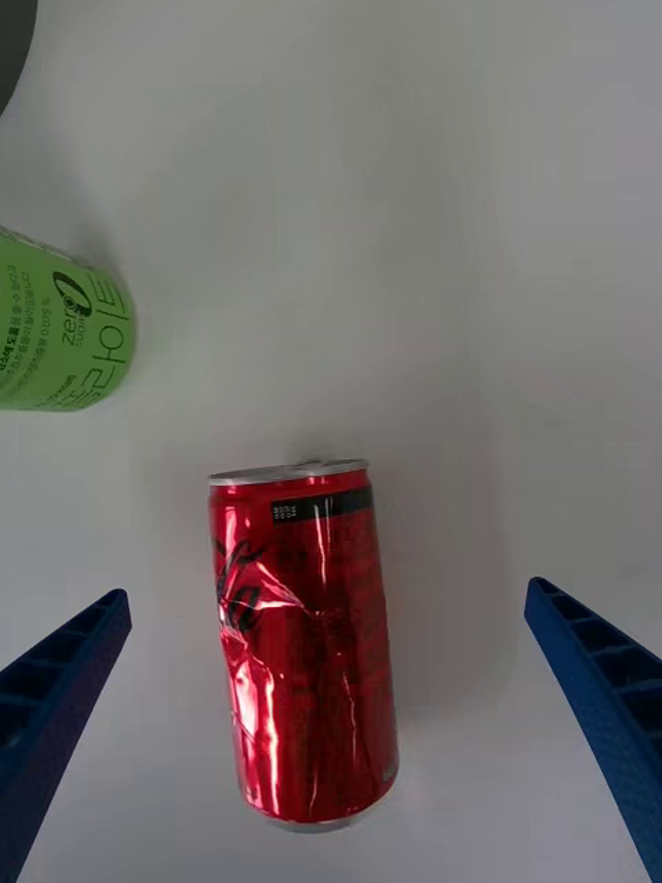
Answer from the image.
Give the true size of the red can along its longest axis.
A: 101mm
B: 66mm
A: 101mm
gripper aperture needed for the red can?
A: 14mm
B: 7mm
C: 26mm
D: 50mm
D: 50mm
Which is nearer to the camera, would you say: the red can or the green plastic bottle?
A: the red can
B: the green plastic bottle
A: the red can
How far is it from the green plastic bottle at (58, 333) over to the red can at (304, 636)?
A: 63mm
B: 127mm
B: 127mm
